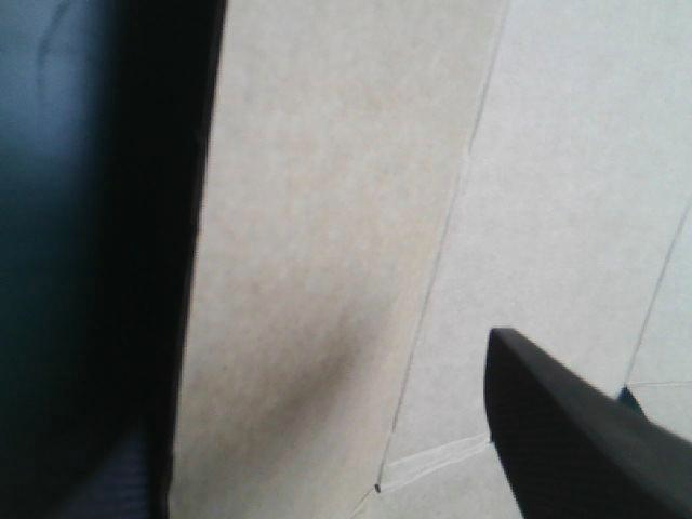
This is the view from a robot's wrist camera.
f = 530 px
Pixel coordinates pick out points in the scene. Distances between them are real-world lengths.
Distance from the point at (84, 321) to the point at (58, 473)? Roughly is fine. ~1 inch
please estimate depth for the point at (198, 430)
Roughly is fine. ~4 inches
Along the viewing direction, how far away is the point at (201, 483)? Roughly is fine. ~4 inches
